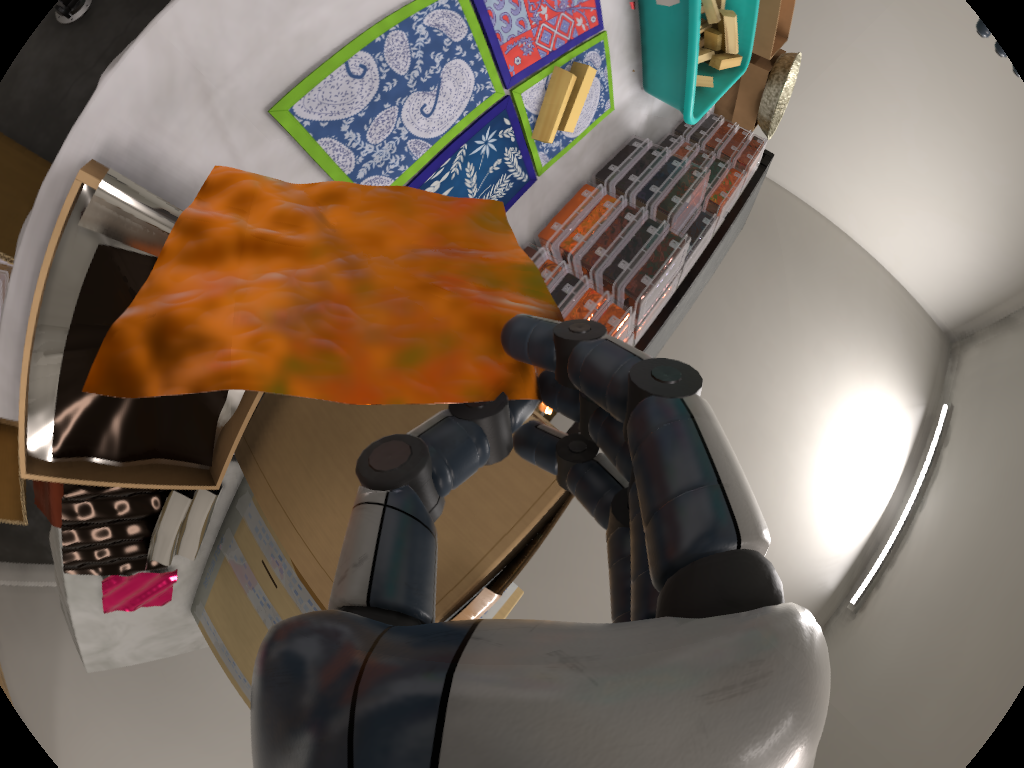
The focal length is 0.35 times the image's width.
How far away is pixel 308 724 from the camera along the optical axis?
0.069 ft

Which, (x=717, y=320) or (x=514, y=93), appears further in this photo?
(x=717, y=320)

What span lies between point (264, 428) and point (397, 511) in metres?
0.343

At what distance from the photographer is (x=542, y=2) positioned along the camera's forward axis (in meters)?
0.229

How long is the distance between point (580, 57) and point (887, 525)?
2.293m

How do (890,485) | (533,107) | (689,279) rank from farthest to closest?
(890,485) → (689,279) → (533,107)

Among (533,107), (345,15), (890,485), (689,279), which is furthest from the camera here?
(890,485)

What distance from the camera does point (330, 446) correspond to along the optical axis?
0.948 feet

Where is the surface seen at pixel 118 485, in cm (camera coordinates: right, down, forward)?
(-35.6, 9.2, 17.2)

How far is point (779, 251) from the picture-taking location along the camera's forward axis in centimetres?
145.9

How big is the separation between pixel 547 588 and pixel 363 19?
1820 millimetres

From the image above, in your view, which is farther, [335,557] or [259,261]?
[335,557]

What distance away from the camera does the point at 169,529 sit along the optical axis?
0.878 ft

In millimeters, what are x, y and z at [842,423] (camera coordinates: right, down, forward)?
(1615, 193, 1216)

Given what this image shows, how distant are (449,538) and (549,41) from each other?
52.1 centimetres

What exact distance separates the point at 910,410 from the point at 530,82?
2332 mm

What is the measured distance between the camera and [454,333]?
5.26 inches

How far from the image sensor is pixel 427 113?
0.874 ft

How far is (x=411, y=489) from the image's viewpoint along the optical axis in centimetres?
8.4

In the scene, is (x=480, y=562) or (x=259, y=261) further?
(x=480, y=562)

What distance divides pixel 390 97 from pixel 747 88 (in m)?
0.977

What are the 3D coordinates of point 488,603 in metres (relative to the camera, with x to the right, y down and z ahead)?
(-0.017, 0.156, 0.222)

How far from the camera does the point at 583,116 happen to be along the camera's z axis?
0.420 meters
